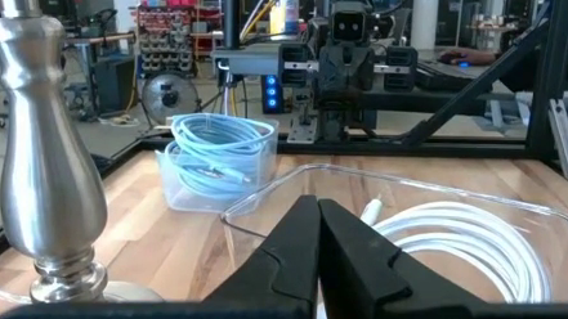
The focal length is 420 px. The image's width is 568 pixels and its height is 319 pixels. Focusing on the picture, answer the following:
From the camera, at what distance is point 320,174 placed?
0.53m

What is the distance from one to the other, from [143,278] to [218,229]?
92 millimetres

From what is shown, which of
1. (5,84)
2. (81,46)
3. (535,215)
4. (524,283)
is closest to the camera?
(5,84)

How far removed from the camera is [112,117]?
3.81 m

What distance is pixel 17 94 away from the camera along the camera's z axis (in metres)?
0.22

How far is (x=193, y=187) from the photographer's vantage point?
0.52 meters

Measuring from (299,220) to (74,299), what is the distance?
23.4cm

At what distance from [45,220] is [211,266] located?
15.0cm

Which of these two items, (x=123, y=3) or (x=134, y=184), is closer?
(x=134, y=184)

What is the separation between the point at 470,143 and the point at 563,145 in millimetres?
144

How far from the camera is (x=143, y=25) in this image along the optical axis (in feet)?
11.61

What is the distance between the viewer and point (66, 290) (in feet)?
0.87

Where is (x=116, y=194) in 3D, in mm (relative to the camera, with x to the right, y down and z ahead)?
(-200, 42, 496)

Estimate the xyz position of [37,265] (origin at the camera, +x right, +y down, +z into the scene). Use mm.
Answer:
(-155, 67, 262)

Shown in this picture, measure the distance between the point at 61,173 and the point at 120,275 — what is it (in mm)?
145

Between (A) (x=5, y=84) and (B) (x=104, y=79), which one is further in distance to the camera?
(B) (x=104, y=79)

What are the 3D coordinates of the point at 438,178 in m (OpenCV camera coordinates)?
(0.235, 0.028, 0.639)

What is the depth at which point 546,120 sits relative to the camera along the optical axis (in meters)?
0.70

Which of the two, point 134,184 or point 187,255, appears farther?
point 134,184

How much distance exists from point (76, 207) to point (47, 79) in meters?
0.08

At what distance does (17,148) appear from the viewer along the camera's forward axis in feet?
0.77

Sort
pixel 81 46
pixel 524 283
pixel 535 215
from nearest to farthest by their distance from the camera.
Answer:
pixel 524 283 < pixel 535 215 < pixel 81 46

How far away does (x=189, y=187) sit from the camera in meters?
0.52
